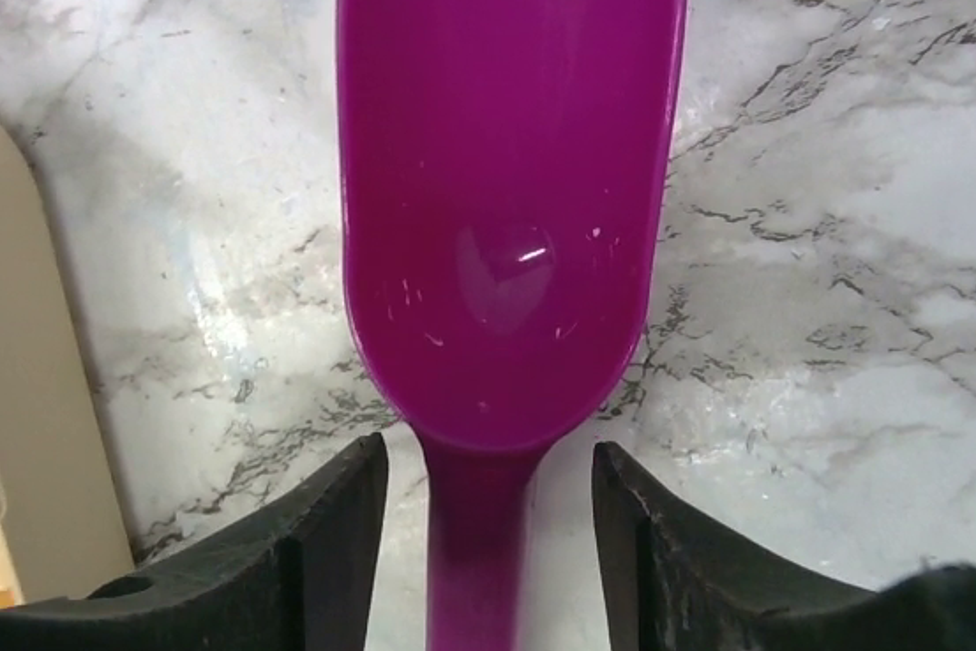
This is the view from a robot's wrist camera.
Prompt: Measure how far the purple scoop seen at (505, 69) is from the gripper's fingertips. [millimeters] Number only.
Response: 78

Prompt: Is the beige tray seen at (55, 542) on the left or right of the gripper as seen in the photo?
Response: left

